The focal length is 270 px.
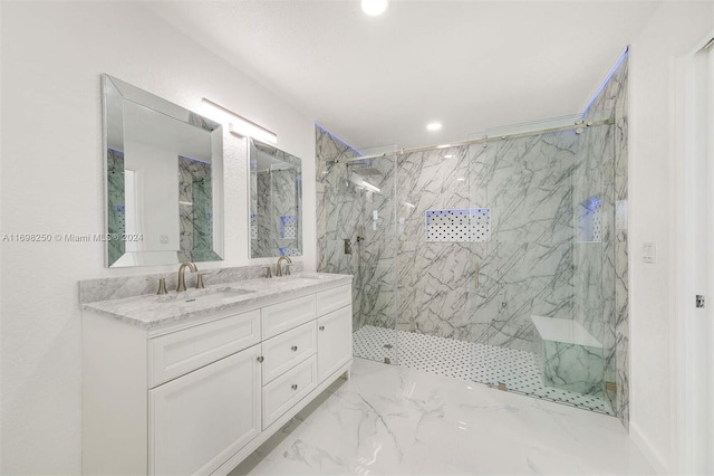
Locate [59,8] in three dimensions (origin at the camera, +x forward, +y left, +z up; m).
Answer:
(1.22, 1.33, 1.02)

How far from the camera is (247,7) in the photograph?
1.48 m

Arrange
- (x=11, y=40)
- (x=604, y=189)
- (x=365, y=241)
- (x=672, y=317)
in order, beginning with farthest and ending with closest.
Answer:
(x=365, y=241), (x=604, y=189), (x=672, y=317), (x=11, y=40)

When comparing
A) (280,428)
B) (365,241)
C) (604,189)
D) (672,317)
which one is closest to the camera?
(672,317)

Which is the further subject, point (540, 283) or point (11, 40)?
point (540, 283)

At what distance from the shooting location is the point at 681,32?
1.29 m

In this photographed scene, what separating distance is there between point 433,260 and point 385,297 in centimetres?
85

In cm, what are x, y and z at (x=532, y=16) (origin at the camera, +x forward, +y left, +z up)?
(152, -98, 124)

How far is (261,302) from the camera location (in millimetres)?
1513

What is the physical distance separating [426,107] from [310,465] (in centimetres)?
284

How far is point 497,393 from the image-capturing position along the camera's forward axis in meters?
2.21

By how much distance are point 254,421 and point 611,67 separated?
325 cm

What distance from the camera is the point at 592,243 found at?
2.23 meters

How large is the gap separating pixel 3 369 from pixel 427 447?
202 centimetres

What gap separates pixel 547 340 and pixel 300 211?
2430mm

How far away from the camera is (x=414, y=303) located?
367cm

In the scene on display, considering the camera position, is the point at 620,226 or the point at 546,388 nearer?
the point at 620,226

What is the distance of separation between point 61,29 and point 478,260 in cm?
332

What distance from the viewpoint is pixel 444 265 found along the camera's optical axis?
3520 millimetres

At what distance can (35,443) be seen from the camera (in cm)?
114

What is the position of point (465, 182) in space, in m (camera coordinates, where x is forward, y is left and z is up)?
(3.36, -1.34, 0.68)

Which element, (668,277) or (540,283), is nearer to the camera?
(668,277)

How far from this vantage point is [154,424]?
41.1 inches
